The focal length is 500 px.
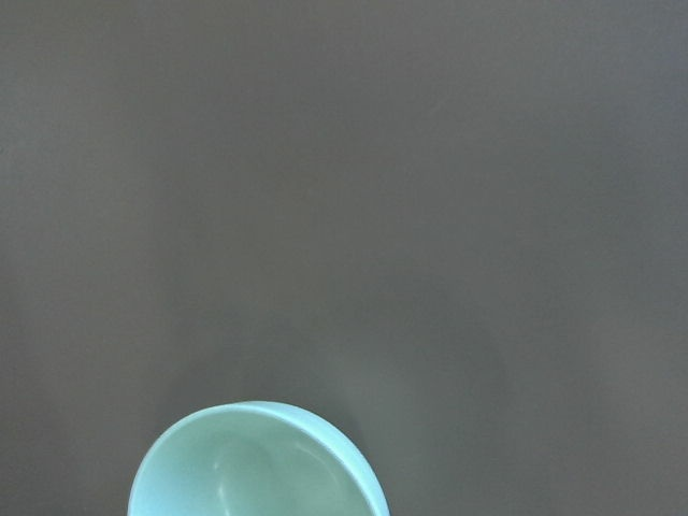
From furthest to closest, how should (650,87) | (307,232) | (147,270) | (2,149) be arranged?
(2,149) > (147,270) > (307,232) > (650,87)

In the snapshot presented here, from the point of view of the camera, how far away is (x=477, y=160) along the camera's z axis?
0.820 feet

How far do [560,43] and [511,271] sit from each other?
0.367 ft

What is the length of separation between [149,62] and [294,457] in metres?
0.25

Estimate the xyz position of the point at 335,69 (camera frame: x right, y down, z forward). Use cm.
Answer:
(-0.5, -10.2, 27.1)

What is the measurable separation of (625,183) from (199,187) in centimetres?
22.8

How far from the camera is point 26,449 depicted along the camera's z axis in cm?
33.9

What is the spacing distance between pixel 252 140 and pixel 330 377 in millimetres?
142

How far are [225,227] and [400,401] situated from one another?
141 millimetres

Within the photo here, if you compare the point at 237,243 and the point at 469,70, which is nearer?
the point at 469,70

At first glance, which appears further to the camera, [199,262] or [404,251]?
[199,262]

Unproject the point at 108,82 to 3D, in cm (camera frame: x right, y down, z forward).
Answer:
(-15.1, -11.1, 31.5)

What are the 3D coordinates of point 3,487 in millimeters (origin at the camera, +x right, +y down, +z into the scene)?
(-239, 162, 346)

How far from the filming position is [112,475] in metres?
0.32

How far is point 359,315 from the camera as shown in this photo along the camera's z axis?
27.0 cm

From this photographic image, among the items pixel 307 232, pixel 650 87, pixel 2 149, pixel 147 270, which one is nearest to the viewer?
pixel 650 87

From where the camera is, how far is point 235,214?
29.1cm

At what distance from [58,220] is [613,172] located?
1.083 ft

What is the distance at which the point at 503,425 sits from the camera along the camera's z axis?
25.0cm

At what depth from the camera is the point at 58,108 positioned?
1.073ft

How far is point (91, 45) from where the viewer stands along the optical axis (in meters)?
0.32

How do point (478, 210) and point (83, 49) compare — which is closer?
point (478, 210)

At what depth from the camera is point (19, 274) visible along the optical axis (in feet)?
1.11
